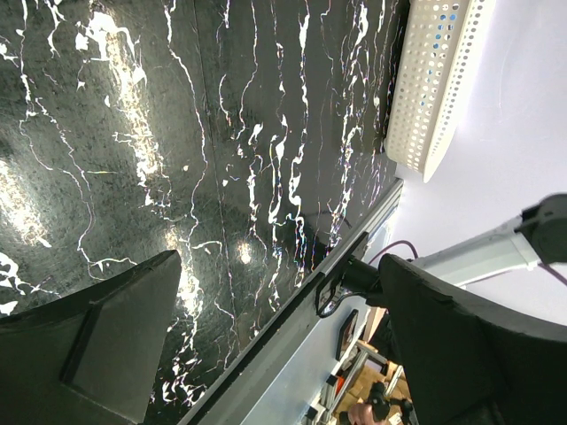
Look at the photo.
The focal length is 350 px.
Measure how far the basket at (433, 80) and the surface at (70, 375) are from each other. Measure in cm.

About 53.8 centimeters, straight-line.

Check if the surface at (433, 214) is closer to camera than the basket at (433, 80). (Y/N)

N.

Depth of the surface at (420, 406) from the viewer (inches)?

About 3.8 inches from the camera.

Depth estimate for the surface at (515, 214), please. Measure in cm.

Looks like 75.0 centimeters.

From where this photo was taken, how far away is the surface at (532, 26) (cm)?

Looks like 57.4 centimeters.

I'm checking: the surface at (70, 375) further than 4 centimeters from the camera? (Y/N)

Y.

